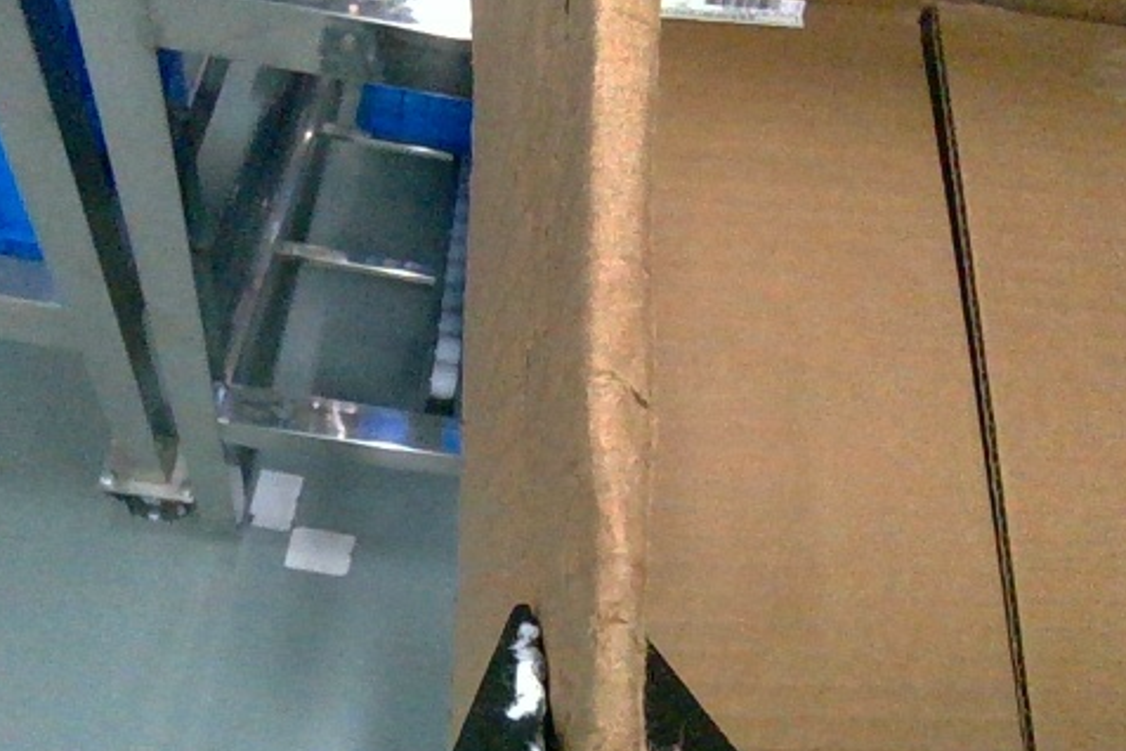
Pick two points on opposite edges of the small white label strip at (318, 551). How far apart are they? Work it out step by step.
True size ~ 6.7 cm
Endpoints: (288, 546), (350, 557)
Apparent size = sqrt((350 - 288)**2 + (557 - 546)**2) = 63 px
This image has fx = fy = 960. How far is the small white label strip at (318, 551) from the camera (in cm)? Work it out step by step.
Depth = focal length * true size / apparent size = 960 * 6.7 / 63 = 102.1 cm
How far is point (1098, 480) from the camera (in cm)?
26.9
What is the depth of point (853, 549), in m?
0.259
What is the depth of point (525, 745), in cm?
7.2
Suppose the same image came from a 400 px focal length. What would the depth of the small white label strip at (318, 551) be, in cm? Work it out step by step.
Depth = focal length * true size / apparent size = 400 * 6.7 / 63 = 42.5 cm
